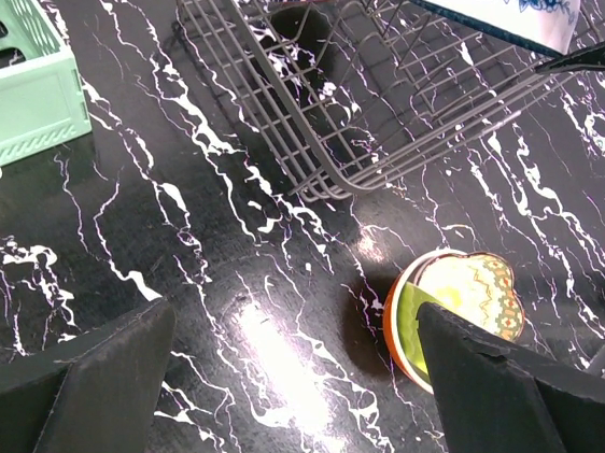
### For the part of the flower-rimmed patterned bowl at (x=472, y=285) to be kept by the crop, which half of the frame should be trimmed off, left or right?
Left.

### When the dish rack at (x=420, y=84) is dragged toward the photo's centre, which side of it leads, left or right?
Left.

